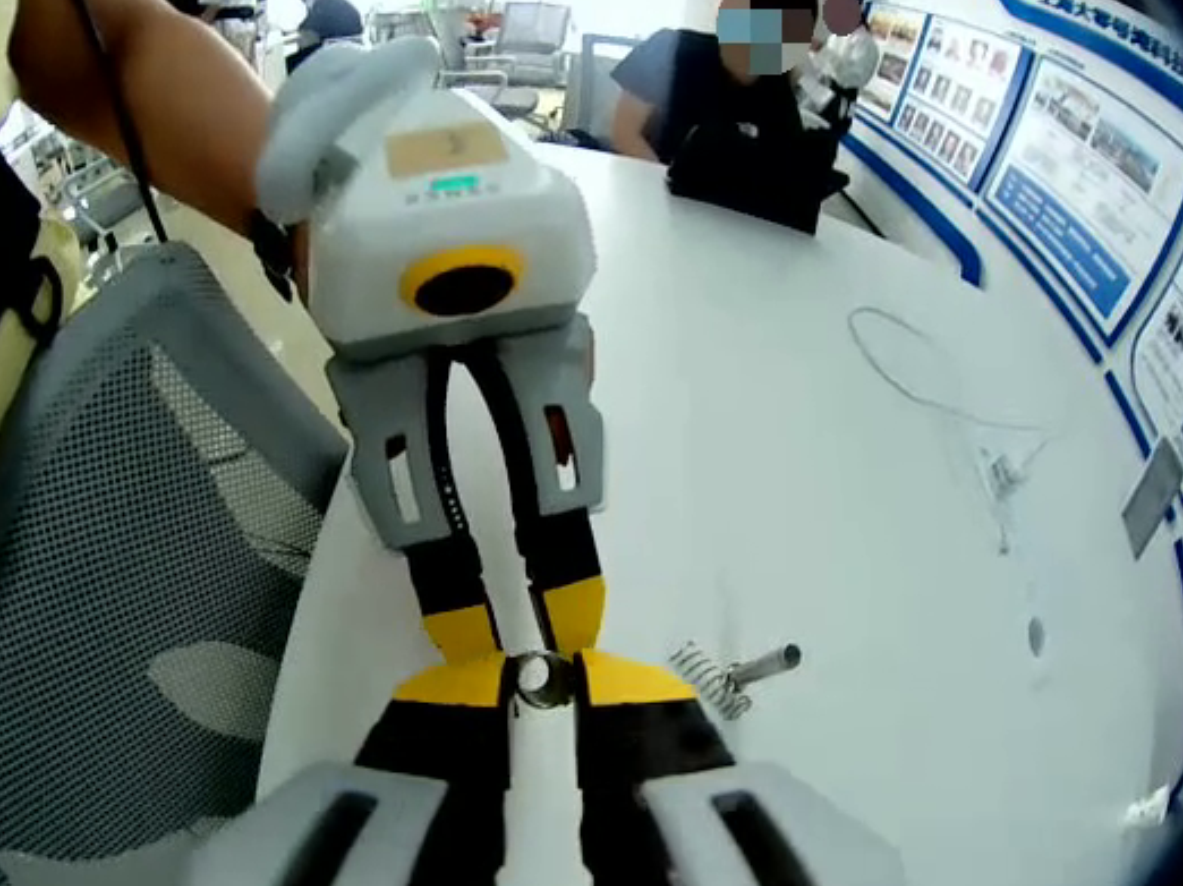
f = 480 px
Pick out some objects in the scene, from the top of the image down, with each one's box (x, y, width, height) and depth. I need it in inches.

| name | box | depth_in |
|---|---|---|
| grey mesh office chair | [492, 2, 79, 84] | 94.5 |
| grey mesh office chair | [562, 34, 79, 113] | 42.3 |
| black bag | [669, 122, 158, 111] | 20.5 |
| metal spring | [669, 641, 83, 80] | 8.5 |

